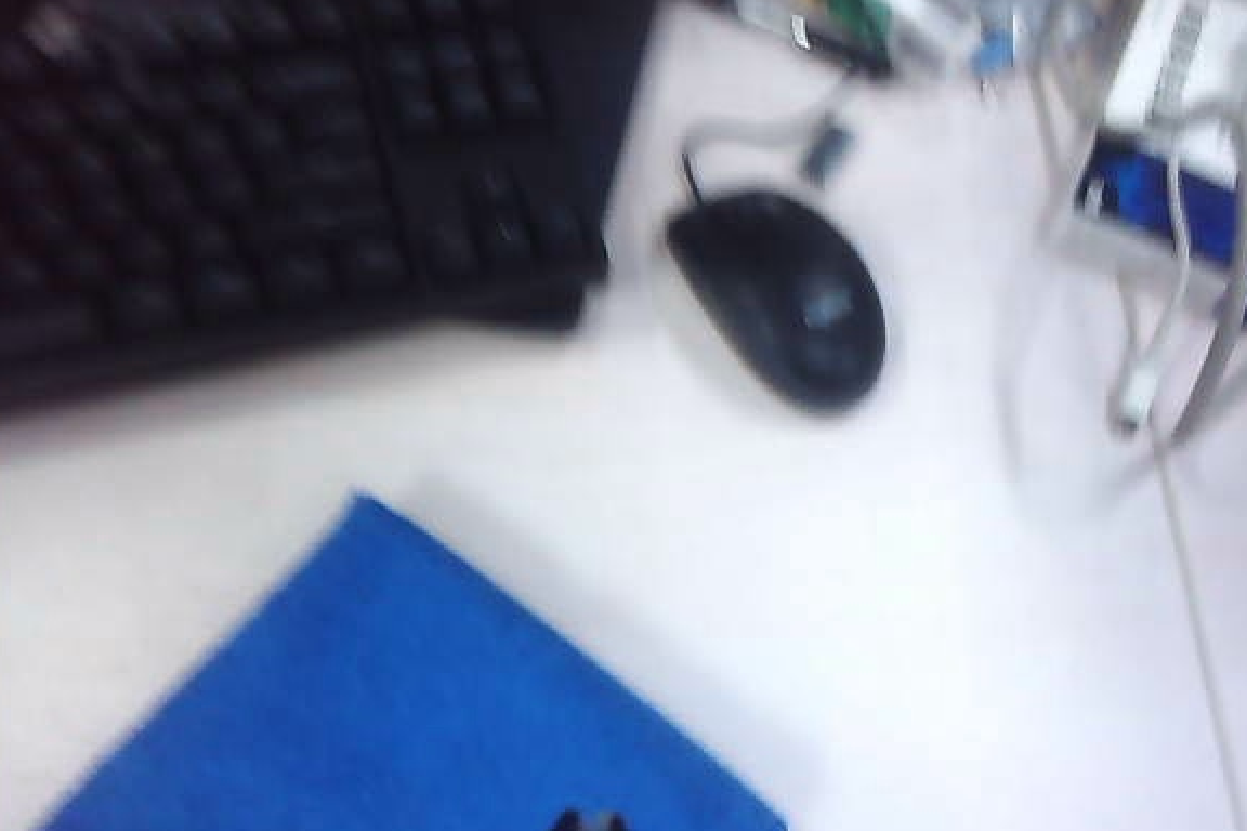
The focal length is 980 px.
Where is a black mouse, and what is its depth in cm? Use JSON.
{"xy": [782, 299], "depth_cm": 35.9}
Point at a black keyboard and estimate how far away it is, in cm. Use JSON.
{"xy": [260, 128], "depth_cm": 34.8}
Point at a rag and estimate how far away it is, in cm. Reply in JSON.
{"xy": [390, 758], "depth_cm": 28.7}
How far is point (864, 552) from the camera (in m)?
0.354
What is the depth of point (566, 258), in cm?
35.4
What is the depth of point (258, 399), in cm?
35.4
